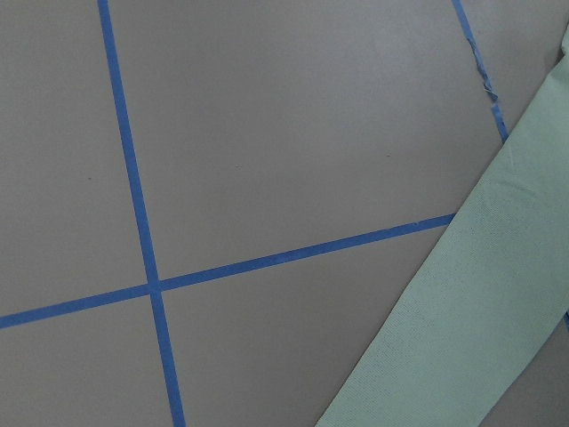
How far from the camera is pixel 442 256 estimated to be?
42.2 cm

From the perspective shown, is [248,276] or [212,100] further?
[212,100]

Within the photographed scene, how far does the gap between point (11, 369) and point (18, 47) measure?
30.0 cm

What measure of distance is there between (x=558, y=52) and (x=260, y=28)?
36.5cm

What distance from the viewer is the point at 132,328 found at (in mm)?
365

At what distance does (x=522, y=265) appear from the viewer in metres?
0.43

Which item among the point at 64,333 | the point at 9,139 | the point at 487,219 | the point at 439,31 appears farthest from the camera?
the point at 439,31

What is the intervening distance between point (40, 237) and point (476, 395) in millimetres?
432

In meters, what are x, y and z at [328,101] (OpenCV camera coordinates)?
(0.046, -0.121, 0.440)

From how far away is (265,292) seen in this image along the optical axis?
1.276 ft

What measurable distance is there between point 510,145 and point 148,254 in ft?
1.32

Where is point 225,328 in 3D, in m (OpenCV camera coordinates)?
(-0.054, 0.103, 0.377)

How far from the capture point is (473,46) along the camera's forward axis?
1.590 ft

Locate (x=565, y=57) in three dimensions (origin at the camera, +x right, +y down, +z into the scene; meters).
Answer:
(0.342, -0.193, 0.500)

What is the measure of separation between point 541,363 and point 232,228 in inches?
13.32

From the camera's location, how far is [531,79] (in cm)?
48.7

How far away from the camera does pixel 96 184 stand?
1.266ft

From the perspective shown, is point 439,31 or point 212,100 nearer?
point 212,100

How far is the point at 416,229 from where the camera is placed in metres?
0.42

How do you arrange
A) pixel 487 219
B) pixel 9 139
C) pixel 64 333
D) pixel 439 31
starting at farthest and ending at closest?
pixel 439 31
pixel 487 219
pixel 9 139
pixel 64 333

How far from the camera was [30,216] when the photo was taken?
0.37 metres

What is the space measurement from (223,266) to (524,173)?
0.34 m
